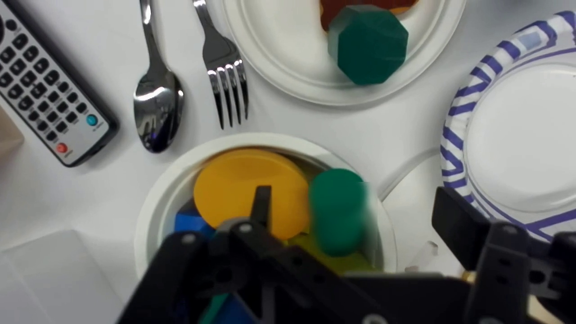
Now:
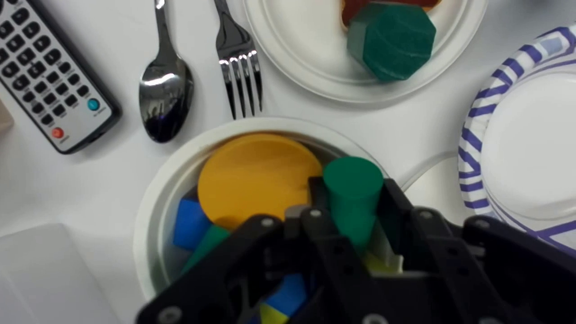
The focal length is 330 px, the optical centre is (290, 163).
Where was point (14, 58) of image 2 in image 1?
[18, 81]
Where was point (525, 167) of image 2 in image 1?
[513, 160]
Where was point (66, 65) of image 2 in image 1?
[65, 84]
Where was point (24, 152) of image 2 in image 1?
[34, 165]
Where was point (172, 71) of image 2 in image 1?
[162, 85]
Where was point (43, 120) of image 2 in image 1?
[48, 137]
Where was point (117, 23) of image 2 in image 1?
[109, 40]
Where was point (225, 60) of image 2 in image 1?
[212, 70]
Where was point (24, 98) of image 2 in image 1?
[29, 117]
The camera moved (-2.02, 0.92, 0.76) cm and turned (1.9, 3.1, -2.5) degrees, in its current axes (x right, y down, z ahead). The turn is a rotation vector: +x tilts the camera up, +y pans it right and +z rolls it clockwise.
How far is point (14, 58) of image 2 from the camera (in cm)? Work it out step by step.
In image 1: (18, 81)
Lens distortion: small
With the camera's turn undone = (18, 81) rotated by (-1.9, -3.1, 2.5) degrees = (-7, 76)
Parallax in x = -7 - 14 = -21 px
Pixels from centre = -7 - 290 = -297 px
Depth = (focal length · move right - pixels from centre · move ahead) / parallax = (330 · (-2.02) - (-297) · 0.76) / (-21) = (-666.6 - (-225.72)) / (-21) = -440.88 / (-21) = 21.0 cm
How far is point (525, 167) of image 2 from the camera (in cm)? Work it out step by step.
In image 1: (513, 160)
Lens distortion: small
With the camera's turn undone = (513, 160) rotated by (-1.9, -3.1, 2.5) degrees = (488, 180)
Parallax in x = 488 - 525 = -37 px
Pixels from centre = 488 - 290 = 198 px
Depth = (focal length · move right - pixels from centre · move ahead) / parallax = (330 · (-2.02) - 198 · 0.76) / (-37) = (-666.6 - 150.48) / (-37) = -817.08 / (-37) = 22.1 cm
